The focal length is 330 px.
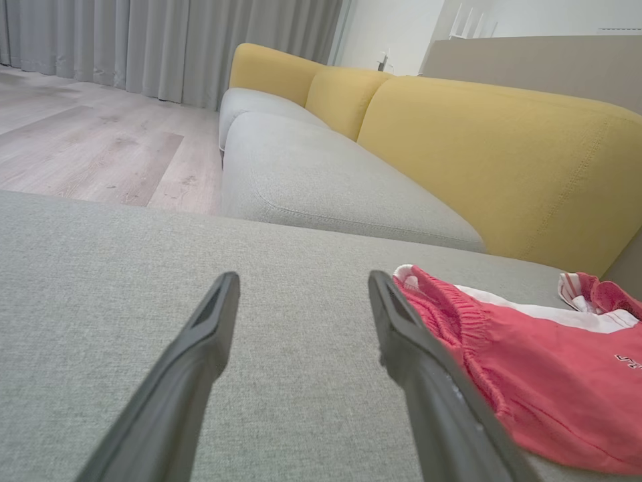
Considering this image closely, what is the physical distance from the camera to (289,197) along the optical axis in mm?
610

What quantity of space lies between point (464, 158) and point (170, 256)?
2.912 feet

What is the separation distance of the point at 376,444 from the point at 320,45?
3.77m

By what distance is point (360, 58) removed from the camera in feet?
8.47

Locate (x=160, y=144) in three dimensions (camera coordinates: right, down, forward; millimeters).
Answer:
(-915, -547, 1827)

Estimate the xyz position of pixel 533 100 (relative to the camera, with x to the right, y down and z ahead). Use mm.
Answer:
(508, -336, 814)

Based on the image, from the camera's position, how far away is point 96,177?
4.045 ft

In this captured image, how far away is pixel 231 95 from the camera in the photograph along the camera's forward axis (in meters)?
2.08

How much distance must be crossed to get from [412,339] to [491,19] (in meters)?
2.12

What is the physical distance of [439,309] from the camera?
27.0 centimetres

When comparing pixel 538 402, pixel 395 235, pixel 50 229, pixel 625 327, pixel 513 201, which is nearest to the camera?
pixel 538 402

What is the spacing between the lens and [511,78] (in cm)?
122.2

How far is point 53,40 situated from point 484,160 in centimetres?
366.7

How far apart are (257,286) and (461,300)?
0.16 meters

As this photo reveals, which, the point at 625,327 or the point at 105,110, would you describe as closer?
the point at 625,327

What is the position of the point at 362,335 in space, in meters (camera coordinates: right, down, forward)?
(0.031, 0.071, 0.246)

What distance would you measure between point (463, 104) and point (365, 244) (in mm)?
793

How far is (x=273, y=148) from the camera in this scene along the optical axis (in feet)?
2.81

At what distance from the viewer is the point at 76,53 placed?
2.80m

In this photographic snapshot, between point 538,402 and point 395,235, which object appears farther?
point 395,235

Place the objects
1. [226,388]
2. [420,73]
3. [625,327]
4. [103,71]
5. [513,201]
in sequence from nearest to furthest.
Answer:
[226,388], [625,327], [513,201], [420,73], [103,71]

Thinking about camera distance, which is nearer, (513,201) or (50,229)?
(50,229)

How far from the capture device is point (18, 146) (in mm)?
1268
